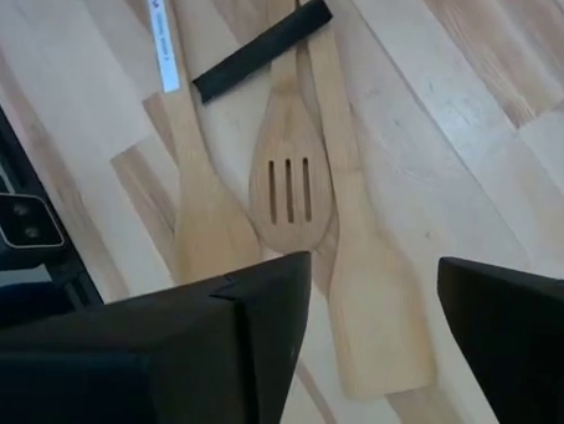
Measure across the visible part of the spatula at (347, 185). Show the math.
True size ≈ 25.7 cm
Edge pixels: (314, 37), (393, 392)
Size in the image = √((393 - 314)² + (392 - 37)²) = 364 px
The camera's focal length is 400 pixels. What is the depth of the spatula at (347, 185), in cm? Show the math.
Depth = focal length · true size / size in the image = 400 · 25.7 / 364 = 28.2 cm
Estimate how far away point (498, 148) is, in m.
0.283
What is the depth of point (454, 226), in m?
0.280
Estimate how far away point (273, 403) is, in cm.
7.2
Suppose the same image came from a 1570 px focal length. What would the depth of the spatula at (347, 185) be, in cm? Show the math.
Depth = focal length · true size / size in the image = 1570 · 25.7 / 364 = 110.8 cm
